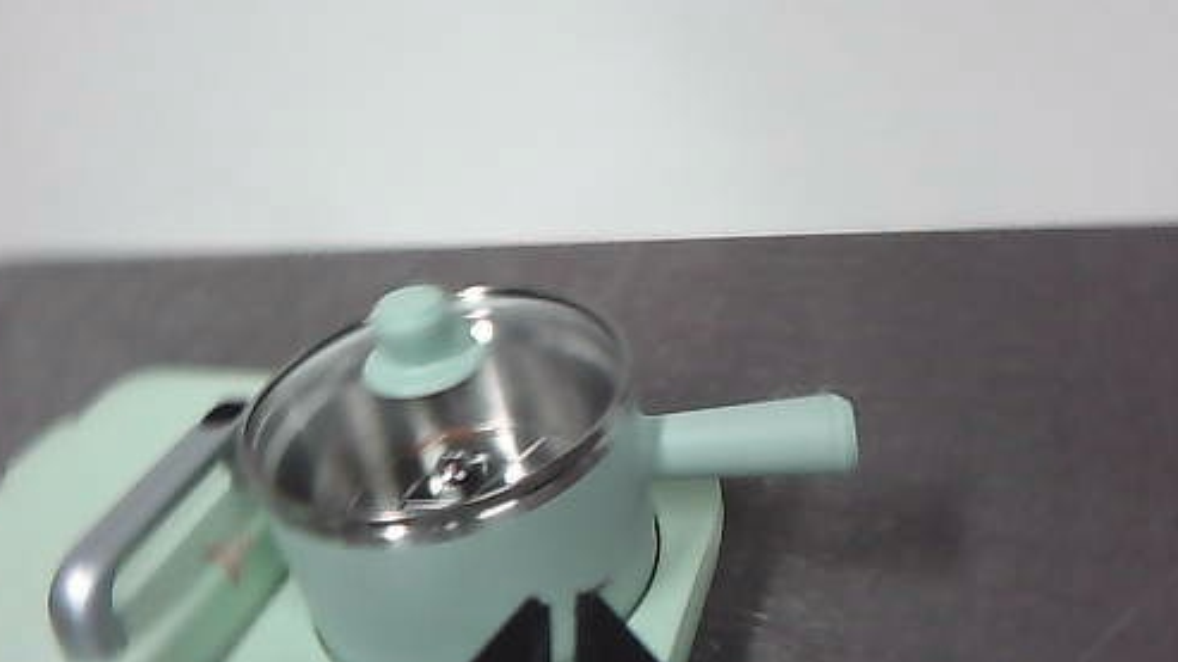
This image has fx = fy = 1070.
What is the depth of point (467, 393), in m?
0.413
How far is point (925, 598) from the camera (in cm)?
48.1
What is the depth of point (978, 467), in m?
0.546
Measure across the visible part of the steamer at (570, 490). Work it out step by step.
True size ≈ 15.4 cm
Opposite edges: (477, 286), (627, 614)
Apparent size = sqrt((627 - 477)^2 + (614 - 286)^2) = 361 px
